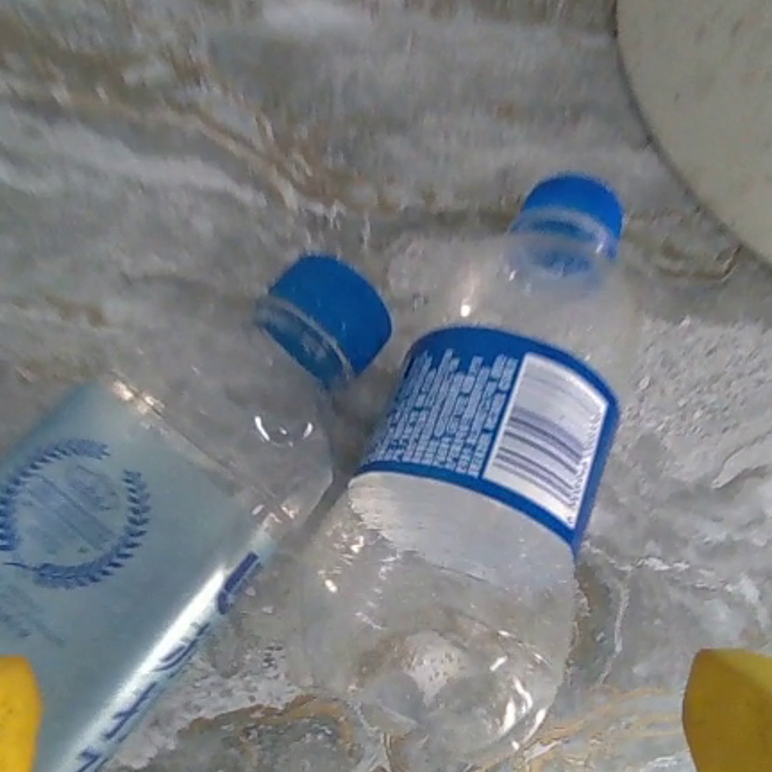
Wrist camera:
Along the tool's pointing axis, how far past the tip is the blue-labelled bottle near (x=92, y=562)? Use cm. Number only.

3.8

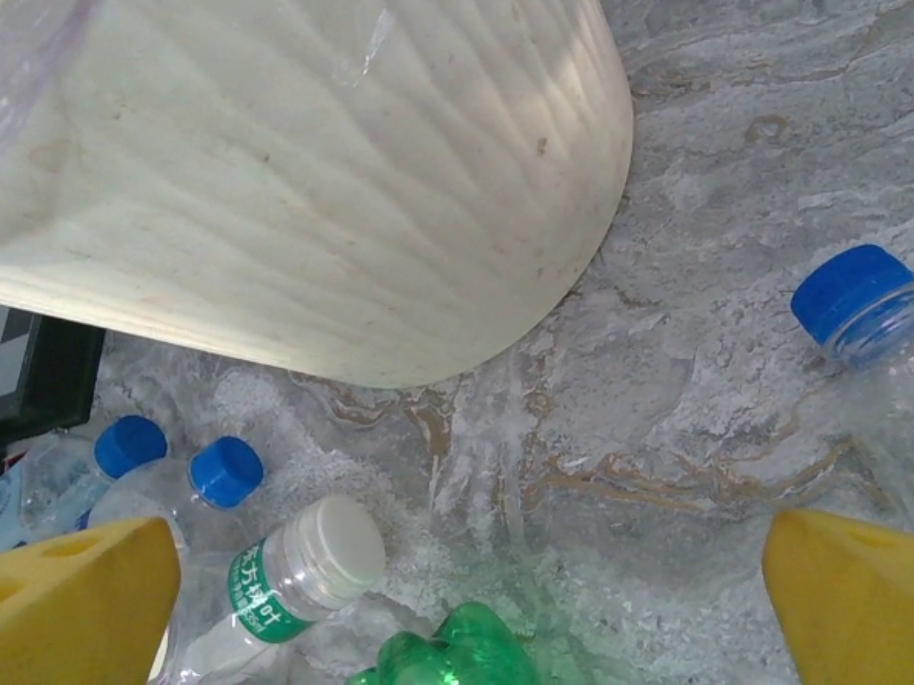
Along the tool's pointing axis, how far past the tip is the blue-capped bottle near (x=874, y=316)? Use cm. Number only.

7.3

